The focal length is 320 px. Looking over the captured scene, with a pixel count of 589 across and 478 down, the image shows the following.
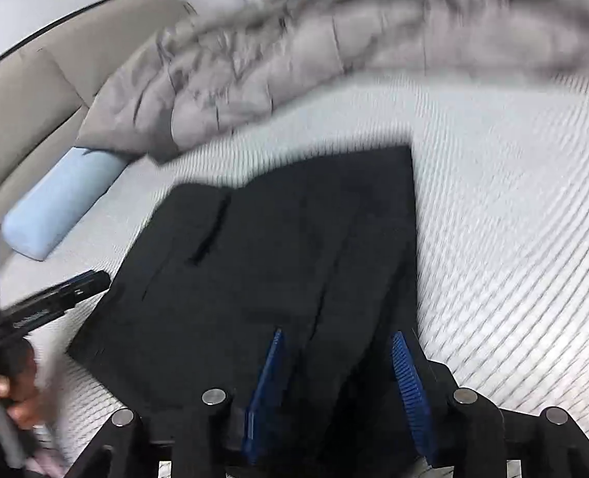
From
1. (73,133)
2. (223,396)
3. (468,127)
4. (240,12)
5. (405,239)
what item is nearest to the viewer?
(223,396)

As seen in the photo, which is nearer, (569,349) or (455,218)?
(569,349)

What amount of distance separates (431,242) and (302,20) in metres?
0.69

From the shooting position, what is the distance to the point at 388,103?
44.2 centimetres

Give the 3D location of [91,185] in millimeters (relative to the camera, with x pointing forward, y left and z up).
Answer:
(773, 581, 158)

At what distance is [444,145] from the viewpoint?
30.7 centimetres

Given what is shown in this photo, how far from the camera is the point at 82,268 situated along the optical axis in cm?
48.3

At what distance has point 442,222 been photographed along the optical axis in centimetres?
22.8

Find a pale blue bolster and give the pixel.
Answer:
(60, 202)

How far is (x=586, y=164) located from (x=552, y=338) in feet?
0.64

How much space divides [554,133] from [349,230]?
0.26m

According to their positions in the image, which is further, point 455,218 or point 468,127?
point 468,127

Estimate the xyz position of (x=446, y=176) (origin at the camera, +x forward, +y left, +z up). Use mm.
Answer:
(268, -137, 60)

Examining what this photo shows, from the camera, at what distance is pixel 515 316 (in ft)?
0.50

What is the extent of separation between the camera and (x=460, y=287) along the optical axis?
0.598 feet

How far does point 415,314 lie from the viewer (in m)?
0.18

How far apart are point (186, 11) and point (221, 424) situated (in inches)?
97.24

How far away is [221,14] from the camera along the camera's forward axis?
2.358ft
